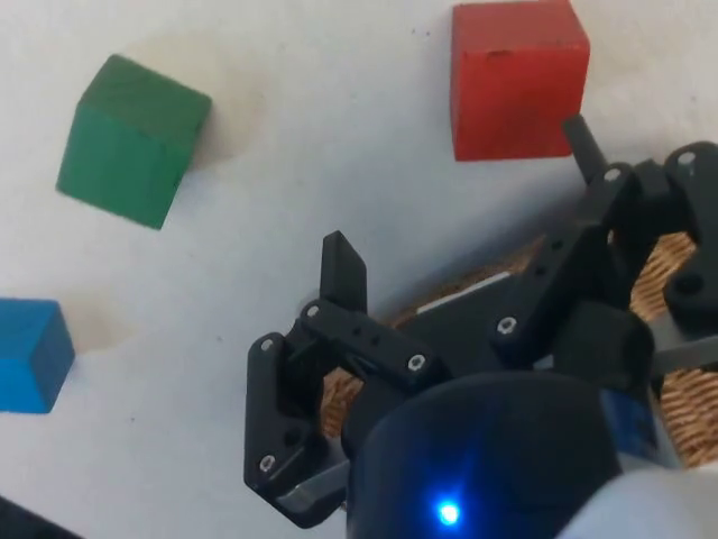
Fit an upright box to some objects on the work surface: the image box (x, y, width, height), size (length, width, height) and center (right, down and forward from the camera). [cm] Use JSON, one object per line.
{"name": "green cube", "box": [57, 55, 154, 174], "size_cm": [4.9, 4.9, 5.1], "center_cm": [-10.2, -6.1, 32.1]}

